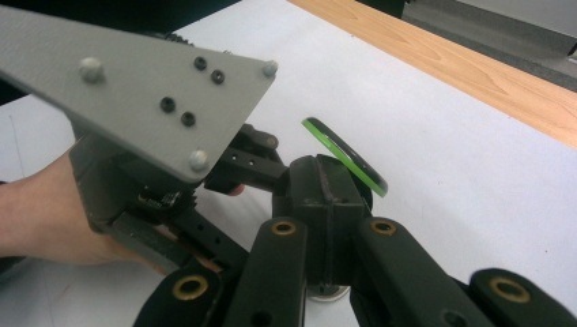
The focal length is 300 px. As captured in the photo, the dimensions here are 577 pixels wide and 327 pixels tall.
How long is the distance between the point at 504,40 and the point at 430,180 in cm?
171.3

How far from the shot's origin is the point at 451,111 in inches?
10.93

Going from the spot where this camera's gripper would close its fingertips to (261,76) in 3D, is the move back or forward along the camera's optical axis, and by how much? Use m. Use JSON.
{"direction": "back", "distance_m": 0.023}

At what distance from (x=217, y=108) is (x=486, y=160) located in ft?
0.80

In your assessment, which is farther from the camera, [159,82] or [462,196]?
[462,196]

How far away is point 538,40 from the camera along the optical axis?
57.45 inches

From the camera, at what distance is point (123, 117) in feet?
0.22

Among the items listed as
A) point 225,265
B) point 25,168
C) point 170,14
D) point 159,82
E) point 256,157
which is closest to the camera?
point 159,82

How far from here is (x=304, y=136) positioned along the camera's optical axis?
11.03 inches

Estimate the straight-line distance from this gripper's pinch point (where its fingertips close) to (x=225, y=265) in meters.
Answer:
0.05

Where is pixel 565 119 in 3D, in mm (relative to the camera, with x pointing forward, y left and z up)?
(286, -269, 43)

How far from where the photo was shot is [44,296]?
0.700ft

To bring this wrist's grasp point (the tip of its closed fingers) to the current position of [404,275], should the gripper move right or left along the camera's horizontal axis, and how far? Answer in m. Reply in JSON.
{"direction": "right", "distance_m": 0.018}

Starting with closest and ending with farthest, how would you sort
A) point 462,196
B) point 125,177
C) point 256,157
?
point 125,177 → point 256,157 → point 462,196

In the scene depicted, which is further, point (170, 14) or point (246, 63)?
point (170, 14)

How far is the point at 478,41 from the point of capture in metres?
1.51

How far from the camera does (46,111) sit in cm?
33.9

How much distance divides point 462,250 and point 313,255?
157 millimetres

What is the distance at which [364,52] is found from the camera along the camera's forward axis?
1.143ft

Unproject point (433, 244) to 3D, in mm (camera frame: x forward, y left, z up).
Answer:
(207, -102, -57)

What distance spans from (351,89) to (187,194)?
24.3 cm

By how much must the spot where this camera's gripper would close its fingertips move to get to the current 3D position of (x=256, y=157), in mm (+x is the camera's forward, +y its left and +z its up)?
(51, 26, 10)

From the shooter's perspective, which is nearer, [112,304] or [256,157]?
[256,157]

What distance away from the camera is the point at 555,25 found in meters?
1.44

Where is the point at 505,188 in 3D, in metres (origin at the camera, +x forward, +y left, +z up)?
(0.225, -0.167, -0.020)

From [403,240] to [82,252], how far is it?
154 millimetres

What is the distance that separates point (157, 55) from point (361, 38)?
1.250ft
